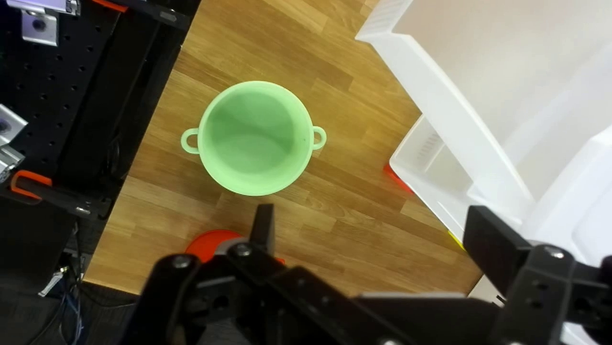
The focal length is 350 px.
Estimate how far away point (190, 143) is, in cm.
50.4
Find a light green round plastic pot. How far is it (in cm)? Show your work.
Pixel: (256, 131)
Opposite edges: (215, 180), (296, 97)
Apparent size = √((296 - 215)² + (180 - 97)²) = 116 px
Physical size ≈ 15.7 cm
Distance = focal length × physical size / apparent size = 350 × 15.7 / 116 = 47.4 cm
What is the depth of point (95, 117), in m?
0.452
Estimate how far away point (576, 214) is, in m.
0.284
